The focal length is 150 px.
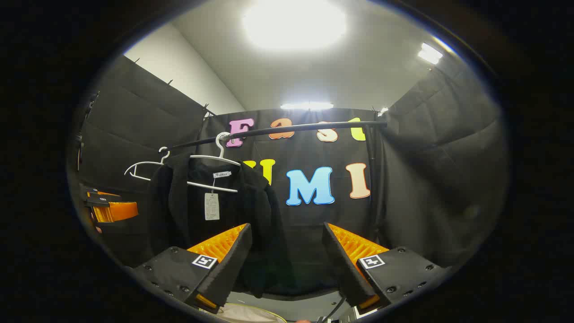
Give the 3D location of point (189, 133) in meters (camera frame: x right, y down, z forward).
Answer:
(-0.938, -0.338, 1.106)

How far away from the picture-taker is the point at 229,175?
1.354 ft

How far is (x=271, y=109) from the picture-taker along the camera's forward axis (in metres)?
1.390

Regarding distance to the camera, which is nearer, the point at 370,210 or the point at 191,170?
the point at 191,170

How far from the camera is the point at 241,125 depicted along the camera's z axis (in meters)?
1.301

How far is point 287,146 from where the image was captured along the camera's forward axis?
1.170 m

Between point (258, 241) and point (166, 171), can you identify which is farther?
point (258, 241)

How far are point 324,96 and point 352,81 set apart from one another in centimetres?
73.9

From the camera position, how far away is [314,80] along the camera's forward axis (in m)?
2.231

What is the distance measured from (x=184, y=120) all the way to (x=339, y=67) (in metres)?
2.509

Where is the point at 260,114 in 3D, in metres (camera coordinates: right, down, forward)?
(-0.285, -0.584, 1.365)

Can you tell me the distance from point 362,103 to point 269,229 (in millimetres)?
3329

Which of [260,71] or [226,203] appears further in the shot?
[260,71]

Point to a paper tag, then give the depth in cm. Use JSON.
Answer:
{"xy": [211, 206], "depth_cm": 36.4}

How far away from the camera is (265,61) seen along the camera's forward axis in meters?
1.816

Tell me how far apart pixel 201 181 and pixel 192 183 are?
33 mm

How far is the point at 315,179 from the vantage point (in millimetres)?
1018

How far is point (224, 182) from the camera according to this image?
40.2 centimetres
